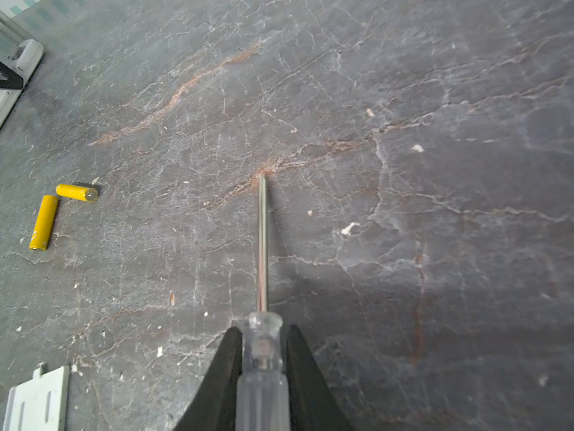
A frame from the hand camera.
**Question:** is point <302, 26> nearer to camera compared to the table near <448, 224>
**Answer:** No.

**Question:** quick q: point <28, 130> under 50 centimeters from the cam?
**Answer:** Yes.

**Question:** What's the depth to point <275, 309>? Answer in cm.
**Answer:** I'd say 11.4 centimeters.

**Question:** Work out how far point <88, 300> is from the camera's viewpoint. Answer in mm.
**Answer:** Its depth is about 149 millimeters.

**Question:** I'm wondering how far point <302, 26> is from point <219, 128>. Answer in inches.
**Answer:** 3.5 inches

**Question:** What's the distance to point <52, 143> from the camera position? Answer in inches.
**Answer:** Approximately 8.9 inches.

